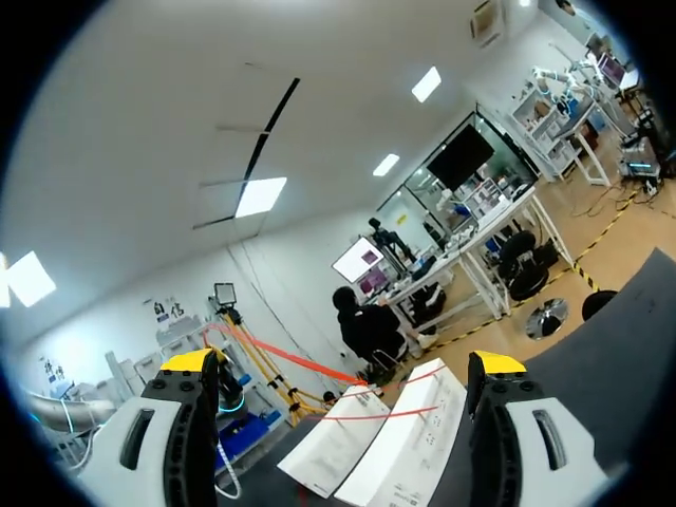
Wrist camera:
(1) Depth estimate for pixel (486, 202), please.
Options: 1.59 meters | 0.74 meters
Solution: 1.59 meters
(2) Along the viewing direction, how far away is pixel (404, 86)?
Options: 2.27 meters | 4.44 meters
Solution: 2.27 meters
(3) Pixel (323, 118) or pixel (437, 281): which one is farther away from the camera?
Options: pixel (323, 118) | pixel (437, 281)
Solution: pixel (437, 281)
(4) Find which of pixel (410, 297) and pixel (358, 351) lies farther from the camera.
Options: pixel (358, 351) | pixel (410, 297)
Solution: pixel (410, 297)
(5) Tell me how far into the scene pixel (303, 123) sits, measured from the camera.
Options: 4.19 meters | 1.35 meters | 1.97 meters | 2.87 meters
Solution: 1.97 meters
